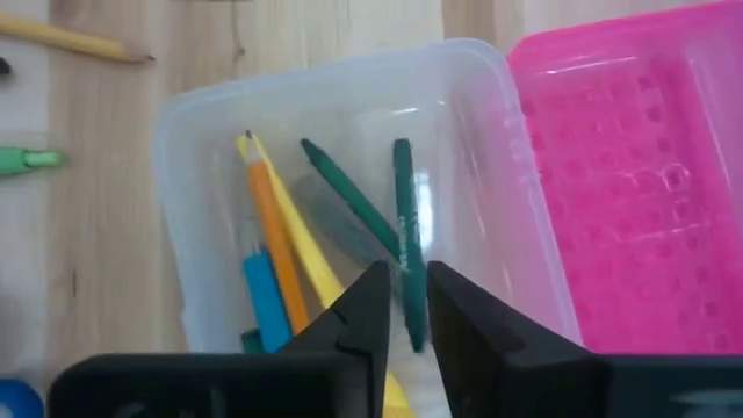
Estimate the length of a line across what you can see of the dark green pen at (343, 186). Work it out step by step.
Real size ≈ 6.3 cm
Opposite edges: (302, 140), (398, 248)
Size in pixels = sqrt((398 - 302)^2 + (248 - 140)^2) = 144 px
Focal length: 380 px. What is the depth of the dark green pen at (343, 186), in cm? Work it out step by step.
Distance = focal length * real size / size in pixels = 380 * 6.3 / 144 = 16.6 cm
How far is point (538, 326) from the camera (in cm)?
6.8
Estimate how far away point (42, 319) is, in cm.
14.9
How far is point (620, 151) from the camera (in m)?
0.186
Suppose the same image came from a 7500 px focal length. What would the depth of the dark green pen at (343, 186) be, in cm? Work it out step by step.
Distance = focal length * real size / size in pixels = 7500 * 6.3 / 144 = 328.1 cm
